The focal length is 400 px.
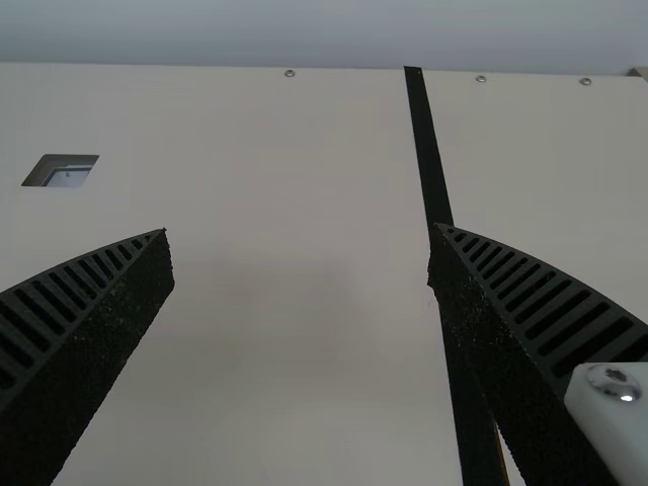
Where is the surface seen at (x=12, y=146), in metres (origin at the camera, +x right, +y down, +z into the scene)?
(-0.349, -0.107, 0.439)

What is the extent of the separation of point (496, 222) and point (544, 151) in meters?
0.14

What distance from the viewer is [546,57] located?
57.4cm

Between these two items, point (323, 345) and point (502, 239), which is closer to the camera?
point (323, 345)

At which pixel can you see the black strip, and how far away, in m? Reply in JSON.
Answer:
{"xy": [427, 152], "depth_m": 0.439}

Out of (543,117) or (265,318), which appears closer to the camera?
(265,318)

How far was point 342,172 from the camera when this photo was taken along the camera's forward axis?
16.41 inches

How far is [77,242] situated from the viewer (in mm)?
357

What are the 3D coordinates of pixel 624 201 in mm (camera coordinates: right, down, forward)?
(304, -41, 400)

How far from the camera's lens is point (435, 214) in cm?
38.4

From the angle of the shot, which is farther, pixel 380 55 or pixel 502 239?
pixel 380 55

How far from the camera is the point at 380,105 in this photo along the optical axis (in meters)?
0.49

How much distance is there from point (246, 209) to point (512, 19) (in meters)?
0.46

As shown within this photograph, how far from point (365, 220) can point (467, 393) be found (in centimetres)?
17.3

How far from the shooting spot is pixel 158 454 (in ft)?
0.83

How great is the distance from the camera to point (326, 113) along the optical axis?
1.574ft

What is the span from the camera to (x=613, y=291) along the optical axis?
33.4 cm

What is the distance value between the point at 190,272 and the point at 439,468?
0.779 feet
